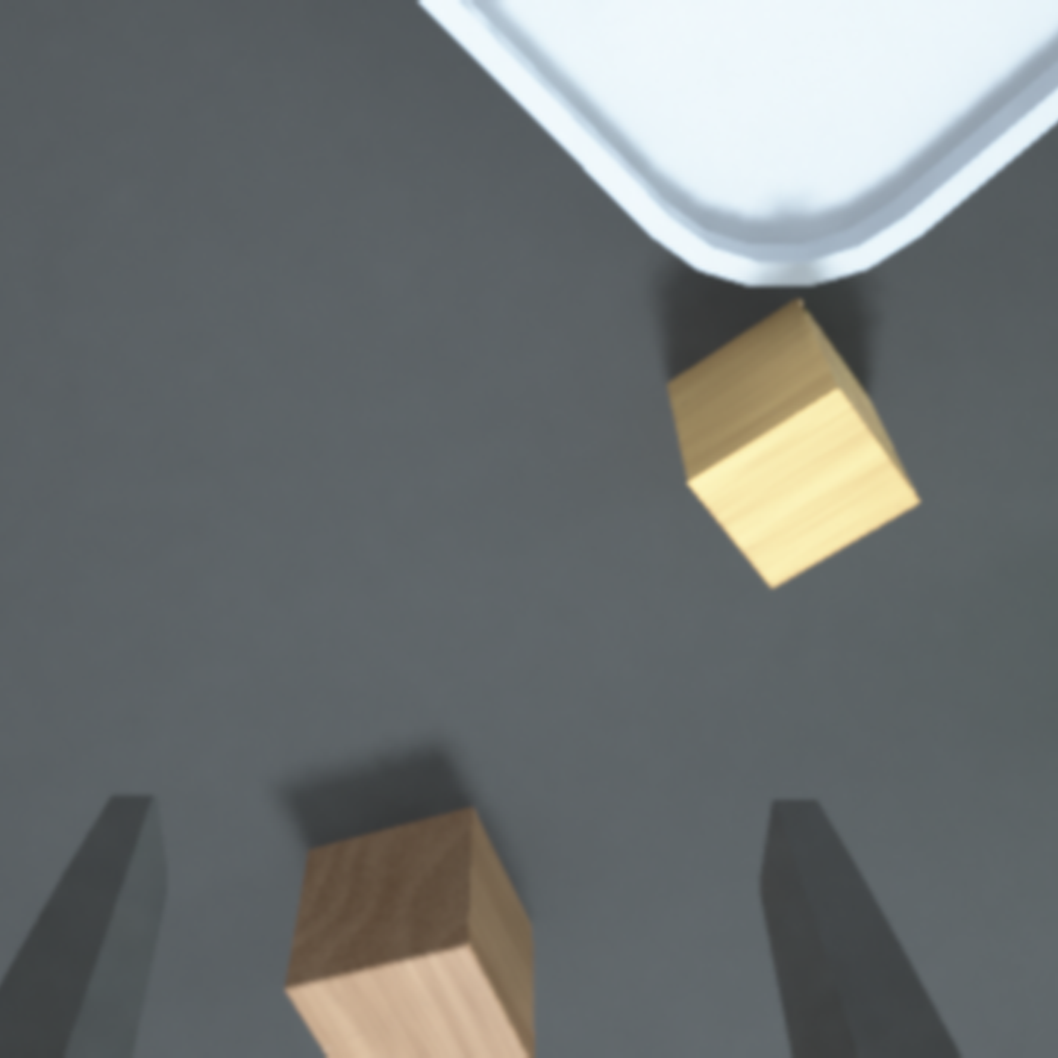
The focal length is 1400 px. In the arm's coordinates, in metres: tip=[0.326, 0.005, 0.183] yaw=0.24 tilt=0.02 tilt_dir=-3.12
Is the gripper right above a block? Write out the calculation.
Block: pixel (786, 445)
Where the gripper would land: (484, 341)
Error right in the image ≈ 0.047 m
Error up in the image ≈ 0.000 m
Image right, in the arm's axes = (cos(yaw), sin(yaw)) = (cos(0.24), sin(0.24)) = (0.971, 0.238)
Image up, in the arm's axes = (-sin(yaw), cos(yaw)) = (-0.238, 0.971)
Move = error right · image right + error up · image up = 0.047 · (0.971, 0.238) + 0.000 · (-0.238, 0.971) = (0.046, 0.011) m
New position = tip + move = (0.326, 0.005) + (0.046, 0.011) = (0.372, 0.016) m
Length of the move = √(0.046² + 0.011²) = 0.047 m
Lined up (within 0.02 m)? 0.047 ≥ 0.02, so no
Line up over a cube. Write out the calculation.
Cube: pixel (412, 947)
Where the gripper would land: (484, 341)
Error right in the image ≈ -0.011 m
Error up in the image ≈ -0.114 m
Image right, in the arm's axes = (cos(yaw), sin(yaw)) = (cos(0.24), sin(0.24)) = (0.971, 0.238)
Image up, in the arm's axes = (-sin(yaw), cos(yaw)) = (-0.238, 0.971)
Move = error right · image right + error up · image up = -0.011 · (0.971, 0.238) + (-0.114) · (-0.238, 0.971) = (0.016, -0.113) m
New position = tip + move = (0.326, 0.005) + (0.016, -0.113) = (0.342, -0.108) m
Length of the move = √(0.016² + (-0.113)²) = 0.114 m
Already lined up (within 0.02 m)? 0.114 ≥ 0.02, so no
